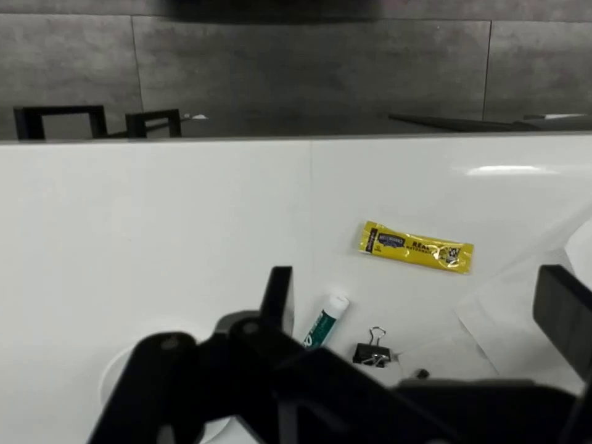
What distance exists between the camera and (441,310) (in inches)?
16.73

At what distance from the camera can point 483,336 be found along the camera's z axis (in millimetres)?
426

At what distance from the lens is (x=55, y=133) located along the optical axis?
1.770 feet

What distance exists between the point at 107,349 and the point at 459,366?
33.6 centimetres

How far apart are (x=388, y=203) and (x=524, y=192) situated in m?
0.125

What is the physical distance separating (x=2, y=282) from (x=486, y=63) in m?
1.223

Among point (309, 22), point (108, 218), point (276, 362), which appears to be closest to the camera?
point (276, 362)

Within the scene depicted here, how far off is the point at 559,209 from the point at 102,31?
46.63 inches

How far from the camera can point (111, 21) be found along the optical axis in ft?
3.913

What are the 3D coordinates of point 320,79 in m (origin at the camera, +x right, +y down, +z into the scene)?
(0.068, -0.387, 1.231)

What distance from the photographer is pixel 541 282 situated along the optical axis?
0.492ft

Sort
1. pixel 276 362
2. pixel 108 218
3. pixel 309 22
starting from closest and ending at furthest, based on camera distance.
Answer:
pixel 276 362
pixel 108 218
pixel 309 22

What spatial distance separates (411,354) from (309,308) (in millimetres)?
113

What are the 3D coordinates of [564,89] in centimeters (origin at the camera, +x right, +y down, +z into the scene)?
(76.3, -37.8, 123.4)

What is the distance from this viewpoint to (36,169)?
1.277ft

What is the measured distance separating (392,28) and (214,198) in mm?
995

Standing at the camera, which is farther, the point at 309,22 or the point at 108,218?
the point at 309,22

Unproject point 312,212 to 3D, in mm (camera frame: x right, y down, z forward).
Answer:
(15, -8, 398)

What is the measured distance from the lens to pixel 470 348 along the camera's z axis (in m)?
0.437

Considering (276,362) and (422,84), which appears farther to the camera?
(422,84)

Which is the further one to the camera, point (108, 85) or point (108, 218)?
point (108, 85)

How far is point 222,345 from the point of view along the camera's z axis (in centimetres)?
11.6

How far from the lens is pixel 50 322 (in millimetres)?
420
